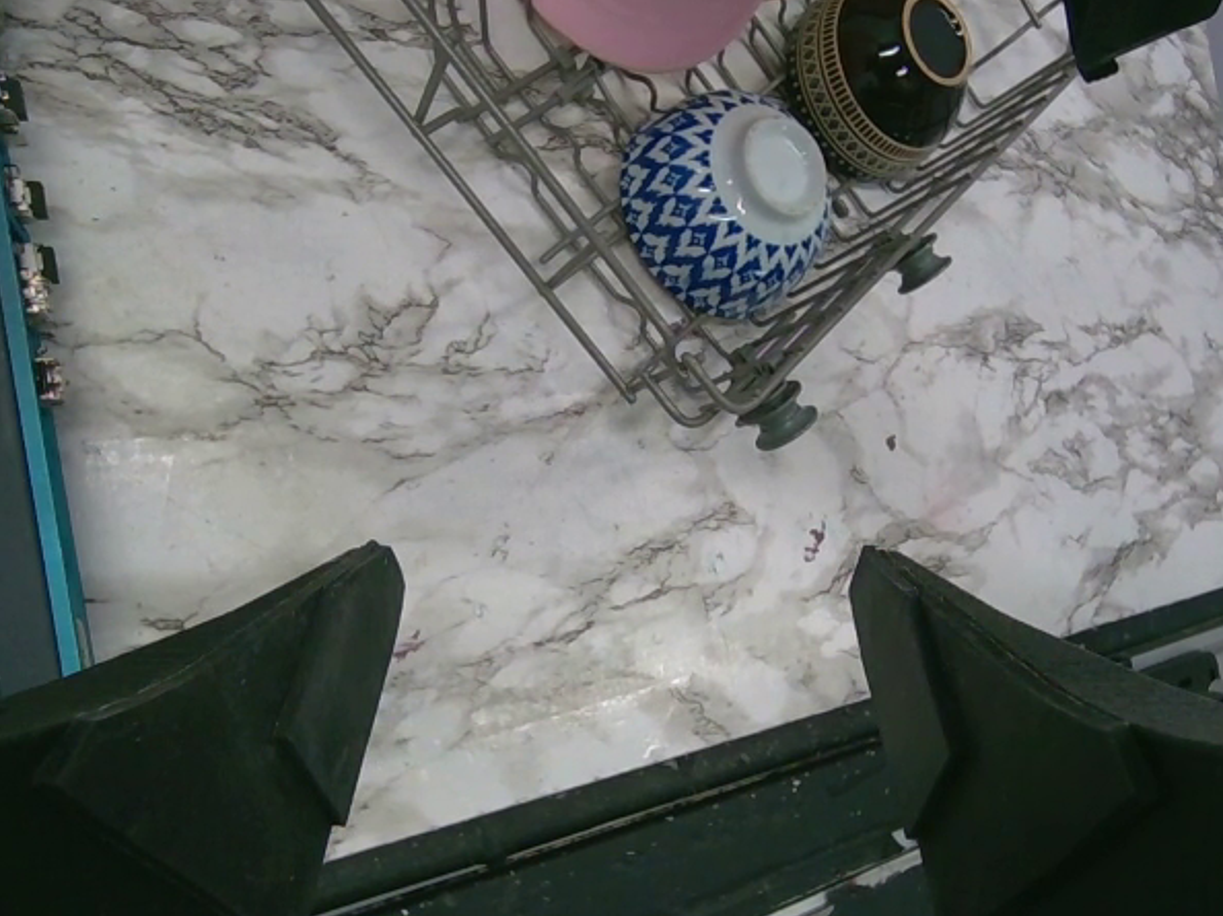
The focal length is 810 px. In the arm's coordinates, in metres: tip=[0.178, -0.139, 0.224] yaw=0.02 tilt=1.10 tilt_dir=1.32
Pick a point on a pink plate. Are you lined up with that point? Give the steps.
Pink plate: pixel (643, 15)
Where the gripper would land if lowered vertically: (404, 583)
Offset right in the picture ≈ 0.077 m
Offset up in the picture ≈ 0.244 m
Picture right, in the arm's axes = (cos(yaw), sin(yaw)) = (cos(0.02), sin(0.02)) = (1.000, 0.020)
Picture up, in the arm's axes = (-sin(yaw), cos(yaw)) = (-0.020, 1.000)
Move = offset right · picture right + offset up · picture up = 0.077 · (1.000, 0.020) + 0.244 · (-0.020, 1.000) = (0.072, 0.246) m
Target = tip + move = (0.178, -0.139) + (0.072, 0.246) = (0.250, 0.107) m
Distance to move = √(0.072² + 0.246²) = 0.256 m
Lined up (within 0.02 m)? 0.256 ≥ 0.02, so no
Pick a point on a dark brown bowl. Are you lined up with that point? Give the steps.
Dark brown bowl: pixel (882, 46)
Where the gripper would land if lowered vertically: (404, 583)
Offset right in the picture ≈ 0.219 m
Offset up in the picture ≈ 0.281 m
Picture right, in the arm's axes = (cos(yaw), sin(yaw)) = (cos(0.02), sin(0.02)) = (1.000, 0.020)
Picture up, in the arm's axes = (-sin(yaw), cos(yaw)) = (-0.020, 1.000)
Move = offset right · picture right + offset up · picture up = 0.219 · (1.000, 0.020) + 0.281 · (-0.020, 1.000) = (0.213, 0.285) m
Target = tip + move = (0.178, -0.139) + (0.213, 0.285) = (0.391, 0.146) m
Distance to move = √(0.213² + 0.285²) = 0.356 m
Lined up (within 0.02 m)? 0.356 ≥ 0.02, so no
